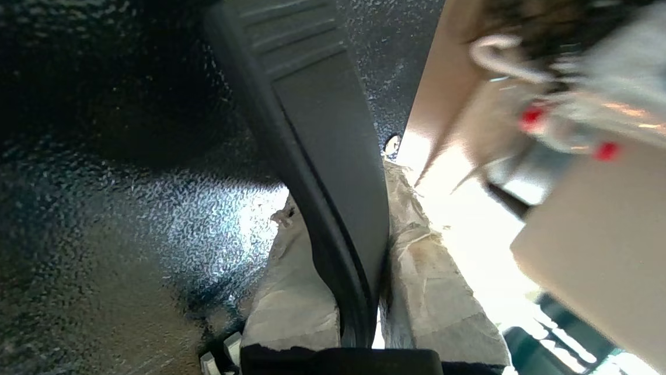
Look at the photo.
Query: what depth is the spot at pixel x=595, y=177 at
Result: The spot at pixel x=595, y=177 sits about 69.2 cm away.
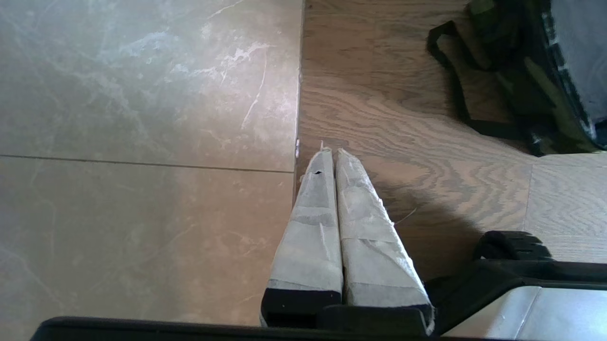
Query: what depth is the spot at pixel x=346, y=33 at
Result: The spot at pixel x=346, y=33 sits about 54.1 cm away.
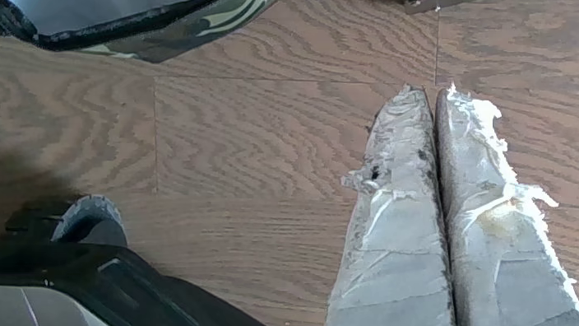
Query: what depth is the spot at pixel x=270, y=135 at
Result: The spot at pixel x=270, y=135 sits about 56.9 cm away.
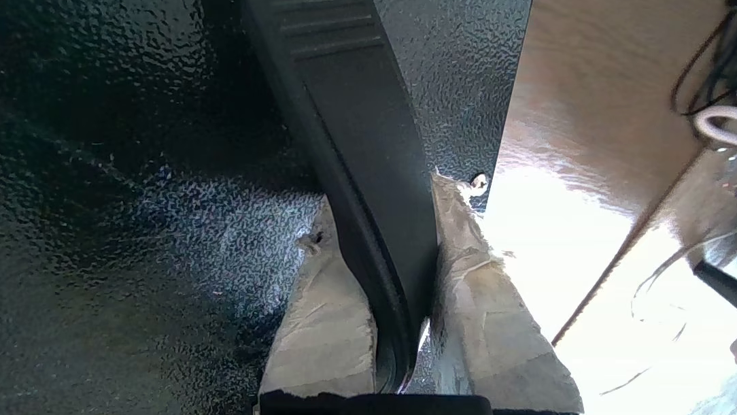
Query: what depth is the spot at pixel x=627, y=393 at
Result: The spot at pixel x=627, y=393 sits about 113.6 cm away.
